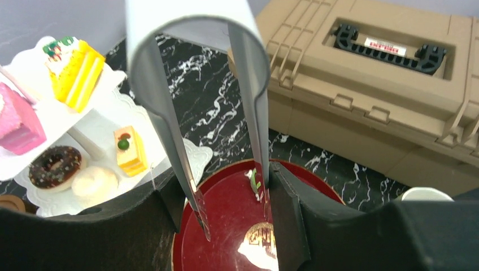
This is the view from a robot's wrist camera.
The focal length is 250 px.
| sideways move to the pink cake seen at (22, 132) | left: 18.5cm |
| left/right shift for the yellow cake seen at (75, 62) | left: 15.7cm |
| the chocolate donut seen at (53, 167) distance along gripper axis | 10.5cm |
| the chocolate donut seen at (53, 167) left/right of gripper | left |
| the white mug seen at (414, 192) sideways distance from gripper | right: 25.1cm |
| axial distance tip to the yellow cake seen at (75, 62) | 13.6cm |
